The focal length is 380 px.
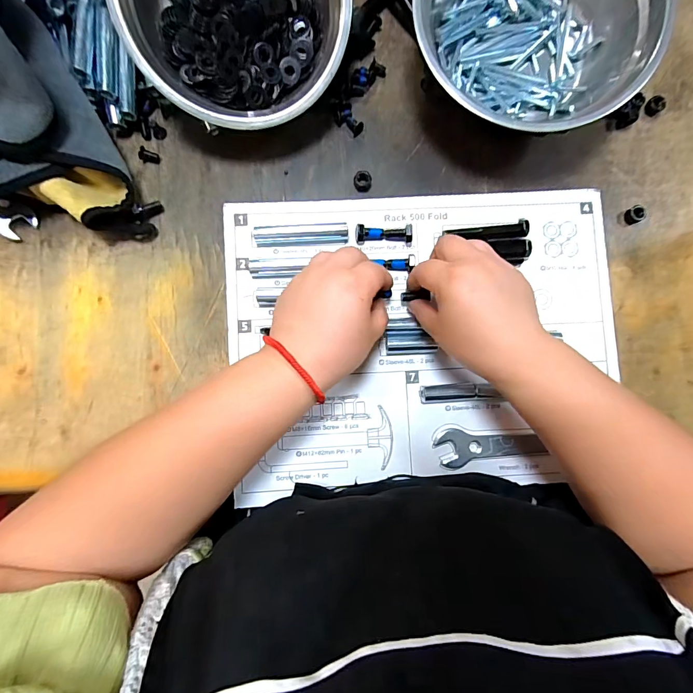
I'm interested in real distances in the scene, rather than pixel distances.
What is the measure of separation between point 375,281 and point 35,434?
0.337 metres

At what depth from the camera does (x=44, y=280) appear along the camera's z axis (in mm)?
363

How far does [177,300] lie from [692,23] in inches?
24.15

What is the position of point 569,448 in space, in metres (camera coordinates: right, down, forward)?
(0.157, 0.072, 0.269)

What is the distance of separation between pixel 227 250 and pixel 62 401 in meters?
0.207

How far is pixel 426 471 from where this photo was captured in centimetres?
35.5

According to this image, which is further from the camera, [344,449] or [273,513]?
[344,449]

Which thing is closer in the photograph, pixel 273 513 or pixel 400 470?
pixel 273 513

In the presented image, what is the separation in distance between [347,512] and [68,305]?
0.326 meters

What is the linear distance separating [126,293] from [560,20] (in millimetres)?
493

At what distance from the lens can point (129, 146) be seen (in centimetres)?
37.7

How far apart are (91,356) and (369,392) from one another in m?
0.262

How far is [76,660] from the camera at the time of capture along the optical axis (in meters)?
0.171

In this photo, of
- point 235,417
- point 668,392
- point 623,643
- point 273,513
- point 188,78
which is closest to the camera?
point 623,643

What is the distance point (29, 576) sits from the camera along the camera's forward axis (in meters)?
0.211

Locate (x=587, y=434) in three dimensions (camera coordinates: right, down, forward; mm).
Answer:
(165, 60, 259)

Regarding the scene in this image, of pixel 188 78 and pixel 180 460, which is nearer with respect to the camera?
pixel 180 460

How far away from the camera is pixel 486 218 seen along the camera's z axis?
378mm

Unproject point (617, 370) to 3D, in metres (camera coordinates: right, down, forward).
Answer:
(0.262, 0.023, 0.368)

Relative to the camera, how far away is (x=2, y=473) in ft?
1.117

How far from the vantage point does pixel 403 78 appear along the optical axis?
0.390 metres

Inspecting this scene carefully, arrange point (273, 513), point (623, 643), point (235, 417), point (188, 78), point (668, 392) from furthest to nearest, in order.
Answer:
1. point (668, 392)
2. point (188, 78)
3. point (235, 417)
4. point (273, 513)
5. point (623, 643)

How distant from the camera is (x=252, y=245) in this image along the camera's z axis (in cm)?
36.4
